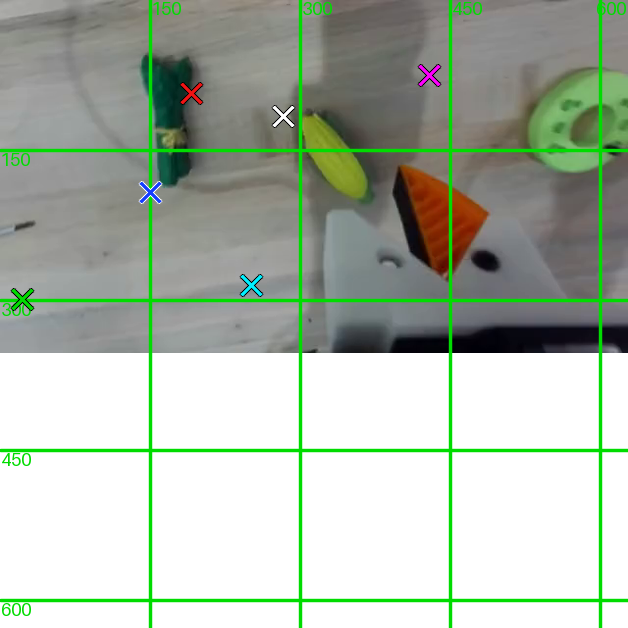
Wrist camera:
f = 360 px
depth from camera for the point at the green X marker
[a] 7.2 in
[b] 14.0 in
[b]

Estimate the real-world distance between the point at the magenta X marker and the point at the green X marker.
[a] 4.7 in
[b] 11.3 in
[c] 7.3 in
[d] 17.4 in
[d]

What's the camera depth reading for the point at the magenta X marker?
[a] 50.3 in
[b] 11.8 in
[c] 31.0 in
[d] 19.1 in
[b]

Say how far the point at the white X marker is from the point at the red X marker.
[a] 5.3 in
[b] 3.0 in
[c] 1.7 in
[b]

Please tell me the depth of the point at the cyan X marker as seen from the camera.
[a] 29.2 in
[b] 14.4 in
[b]

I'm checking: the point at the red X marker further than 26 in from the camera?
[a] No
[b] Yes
[a]

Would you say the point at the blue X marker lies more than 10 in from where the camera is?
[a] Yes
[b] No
[a]

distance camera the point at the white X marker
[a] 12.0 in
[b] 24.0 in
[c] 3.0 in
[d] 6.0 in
[a]

